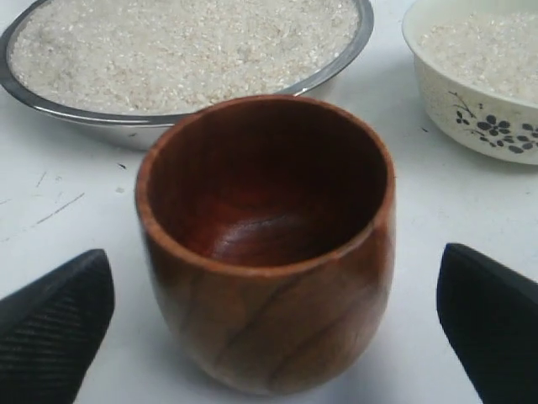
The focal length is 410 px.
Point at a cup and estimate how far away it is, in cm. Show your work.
Location: (269, 320)
Opposite edges: (145, 244), (393, 244)
Size in pixels = 393 - 145 = 248 px
Real size ≈ 6.1 cm
Depth = focal length * real size / size in pixels = 410 * 6.1 / 248 = 10.1 cm
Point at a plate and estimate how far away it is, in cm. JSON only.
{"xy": [101, 116], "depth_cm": 20.2}
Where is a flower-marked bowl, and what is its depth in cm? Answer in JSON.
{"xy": [471, 114], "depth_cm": 18.4}
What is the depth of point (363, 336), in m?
0.11
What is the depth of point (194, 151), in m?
0.13
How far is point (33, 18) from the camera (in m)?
0.28
